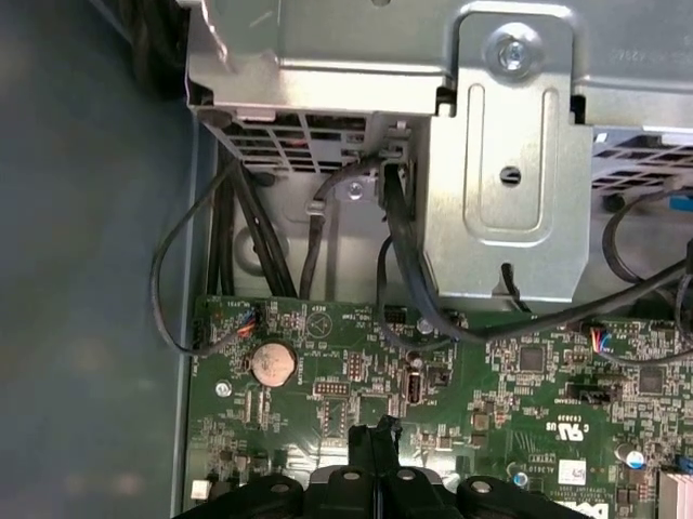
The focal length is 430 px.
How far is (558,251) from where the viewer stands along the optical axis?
12.5cm

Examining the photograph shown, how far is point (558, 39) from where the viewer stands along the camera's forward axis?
126mm

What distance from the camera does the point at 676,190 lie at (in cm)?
18.9

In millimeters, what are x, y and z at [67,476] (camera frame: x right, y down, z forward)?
(-80, 61, 122)

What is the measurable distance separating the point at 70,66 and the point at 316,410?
0.545ft

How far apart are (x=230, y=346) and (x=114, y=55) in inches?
5.13

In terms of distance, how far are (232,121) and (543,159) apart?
10.1 centimetres

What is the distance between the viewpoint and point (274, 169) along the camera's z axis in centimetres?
21.2

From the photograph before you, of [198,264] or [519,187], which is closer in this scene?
[519,187]

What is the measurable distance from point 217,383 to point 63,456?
0.089 m

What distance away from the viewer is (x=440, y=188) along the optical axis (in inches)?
4.98

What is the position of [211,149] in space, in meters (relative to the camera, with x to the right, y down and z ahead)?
(-0.065, -0.056, 0.209)

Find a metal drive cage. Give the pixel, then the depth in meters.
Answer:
[509, 162], 0.126 meters

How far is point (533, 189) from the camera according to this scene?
0.126 meters

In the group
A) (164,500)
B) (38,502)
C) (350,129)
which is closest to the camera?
(38,502)

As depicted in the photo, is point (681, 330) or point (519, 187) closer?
point (519, 187)

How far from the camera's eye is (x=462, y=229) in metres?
0.126

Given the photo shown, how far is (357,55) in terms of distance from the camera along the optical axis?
0.418ft
